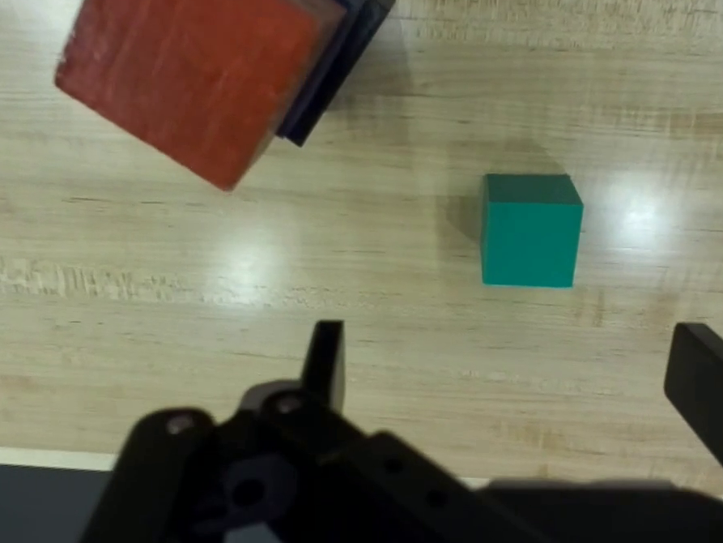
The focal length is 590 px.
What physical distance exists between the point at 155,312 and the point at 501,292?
21.6 cm

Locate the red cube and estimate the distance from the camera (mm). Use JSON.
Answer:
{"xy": [193, 76], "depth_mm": 143}

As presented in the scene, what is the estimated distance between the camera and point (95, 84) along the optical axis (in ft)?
0.481

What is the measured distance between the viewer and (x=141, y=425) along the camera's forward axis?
0.108 m

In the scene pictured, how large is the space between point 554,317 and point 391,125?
0.496ft

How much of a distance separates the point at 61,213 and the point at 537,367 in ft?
0.991

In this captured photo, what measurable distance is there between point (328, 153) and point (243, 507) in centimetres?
23.6

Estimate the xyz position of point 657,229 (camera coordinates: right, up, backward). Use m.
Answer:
(0.165, 0.023, -0.322)

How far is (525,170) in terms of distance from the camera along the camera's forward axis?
12.44 inches

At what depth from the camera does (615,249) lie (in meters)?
0.330

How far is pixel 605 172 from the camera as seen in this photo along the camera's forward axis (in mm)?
311

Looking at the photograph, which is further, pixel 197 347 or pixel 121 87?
pixel 197 347

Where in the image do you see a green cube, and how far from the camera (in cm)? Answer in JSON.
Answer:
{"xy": [531, 241], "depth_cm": 28.2}

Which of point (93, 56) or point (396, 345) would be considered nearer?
point (93, 56)

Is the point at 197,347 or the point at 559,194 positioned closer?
the point at 559,194

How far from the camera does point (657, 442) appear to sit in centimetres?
38.9

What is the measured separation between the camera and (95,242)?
36.4 cm

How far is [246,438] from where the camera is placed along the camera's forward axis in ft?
0.366

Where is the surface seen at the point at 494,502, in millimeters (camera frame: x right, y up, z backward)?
(19, -33, -83)
